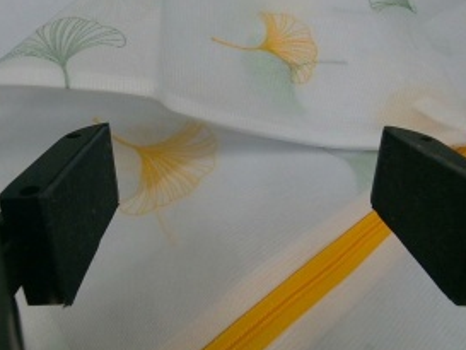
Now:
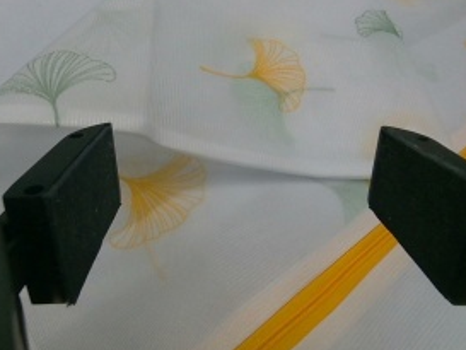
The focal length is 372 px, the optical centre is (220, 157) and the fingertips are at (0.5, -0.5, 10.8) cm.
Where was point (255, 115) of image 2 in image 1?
[266, 86]
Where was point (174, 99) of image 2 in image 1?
[184, 70]
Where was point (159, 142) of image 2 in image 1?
[170, 108]
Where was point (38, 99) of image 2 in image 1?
[48, 63]
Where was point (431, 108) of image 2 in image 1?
[446, 82]
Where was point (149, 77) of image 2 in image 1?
[159, 44]
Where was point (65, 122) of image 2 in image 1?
[75, 84]
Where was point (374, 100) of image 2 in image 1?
[387, 74]
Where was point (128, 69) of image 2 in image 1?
[139, 35]
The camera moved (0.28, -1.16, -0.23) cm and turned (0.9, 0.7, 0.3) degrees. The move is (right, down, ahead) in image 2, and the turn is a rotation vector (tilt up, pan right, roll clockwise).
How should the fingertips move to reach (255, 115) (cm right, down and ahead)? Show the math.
In image 1: (266, 86)
Lens distortion: small
Without the rotation = (266, 86) rotated by (-0.9, -0.7, -0.3) degrees = (261, 92)
Shift in y = 92 − 115 = -23 px
Pixels from centre = 92 − 157 = -65 px
Depth = (focal length × move down − pixels from centre × move ahead) ÷ shift = (372 × (-1.16) − (-65) × (-0.23)) ÷ (-23) = (-431.52 − 14.95) ÷ (-23) = -446.47 ÷ (-23) = 19.4 cm
Right of the camera = (x − centre x) × depth ÷ focal length = (255 − 220) × 19.4 ÷ 372 = 1.8 cm
Down from the camera = (y − centre y) × depth ÷ focal length = (115 − 157) × 19.4 ÷ 372 = -2.2 cm
Offset = (right, down, depth) − fingertips = (1.8, -2.2, 19.4) − (0.5, -0.5, 10.8) = (1.3, -1.7, 8.6) cm
Is that point where the fingertips would close? no
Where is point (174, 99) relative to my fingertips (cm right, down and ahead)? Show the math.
In image 1: (184, 70)
Lens distortion: small
Without the rotation = (184, 70) rotated by (-0.9, -0.7, -0.3) degrees = (179, 76)
Shift in y = 76 − 99 = -23 px
Pixels from centre = 76 − 157 = -81 px
Depth = (focal length × move down − pixels from centre × move ahead) ÷ shift = (372 × (-1.16) − (-81) × (-0.23)) ÷ (-23) = (-431.52 − 18.63) ÷ (-23) = -450.15 ÷ (-23) = 19.6 cm
Right of the camera = (x − centre x) × depth ÷ focal length = (174 − 220) × 19.6 ÷ 372 = -2.4 cm
Down from the camera = (y − centre y) × depth ÷ focal length = (99 − 157) × 19.6 ÷ 372 = -3.1 cm
Offset = (right, down, depth) − fingertips = (-2.4, -3.1, 19.6) − (0.5, -0.5, 10.8) = (-2.9, -2.6, 8.8) cm
Is that point where the fingertips would close? no
